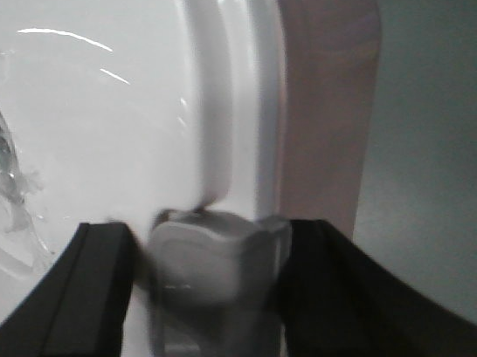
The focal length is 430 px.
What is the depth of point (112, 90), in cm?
10.5
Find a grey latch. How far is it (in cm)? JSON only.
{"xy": [217, 261], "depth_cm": 8.9}
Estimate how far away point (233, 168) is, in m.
0.096
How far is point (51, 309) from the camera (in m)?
0.078
